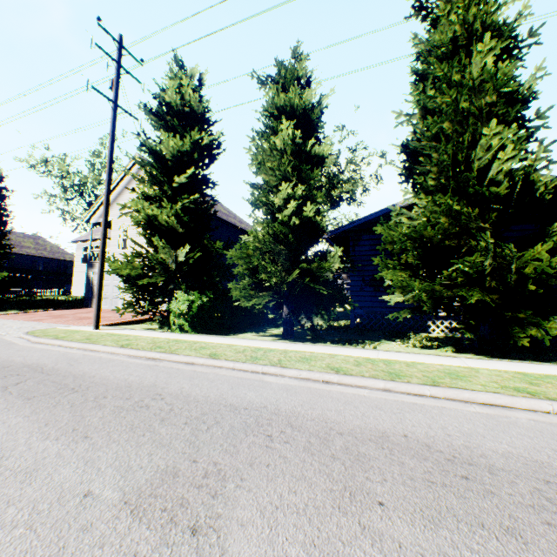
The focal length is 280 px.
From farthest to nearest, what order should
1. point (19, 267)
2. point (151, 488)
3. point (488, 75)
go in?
1. point (19, 267)
2. point (488, 75)
3. point (151, 488)

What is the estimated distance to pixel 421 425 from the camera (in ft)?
9.89

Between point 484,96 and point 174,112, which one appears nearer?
point 484,96

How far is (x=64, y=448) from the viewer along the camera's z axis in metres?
2.33

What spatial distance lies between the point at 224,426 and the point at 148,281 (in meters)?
8.69

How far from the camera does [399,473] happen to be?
6.93 ft

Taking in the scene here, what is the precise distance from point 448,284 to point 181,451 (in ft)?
27.0

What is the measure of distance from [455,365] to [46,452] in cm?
653

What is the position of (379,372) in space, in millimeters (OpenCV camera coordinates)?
(1772, 1650, 4910)

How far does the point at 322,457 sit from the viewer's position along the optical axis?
231cm

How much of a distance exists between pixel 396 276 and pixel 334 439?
6706 millimetres

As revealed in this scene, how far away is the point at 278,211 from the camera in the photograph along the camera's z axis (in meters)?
9.80

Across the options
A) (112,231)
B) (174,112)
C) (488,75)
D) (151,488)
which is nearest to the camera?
(151,488)

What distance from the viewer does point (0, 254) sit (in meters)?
19.9

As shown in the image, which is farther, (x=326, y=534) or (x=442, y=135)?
(x=442, y=135)

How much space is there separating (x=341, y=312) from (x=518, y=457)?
51.5 ft

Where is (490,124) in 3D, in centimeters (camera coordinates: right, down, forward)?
(509, -369, 668)

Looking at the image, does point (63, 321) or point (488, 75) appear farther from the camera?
point (63, 321)

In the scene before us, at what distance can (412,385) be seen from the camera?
4113mm

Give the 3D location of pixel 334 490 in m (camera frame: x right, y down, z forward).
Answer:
(0.38, 1.44, 1.90)

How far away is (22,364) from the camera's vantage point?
523cm

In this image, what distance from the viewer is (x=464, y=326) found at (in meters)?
7.62

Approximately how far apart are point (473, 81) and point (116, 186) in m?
22.5
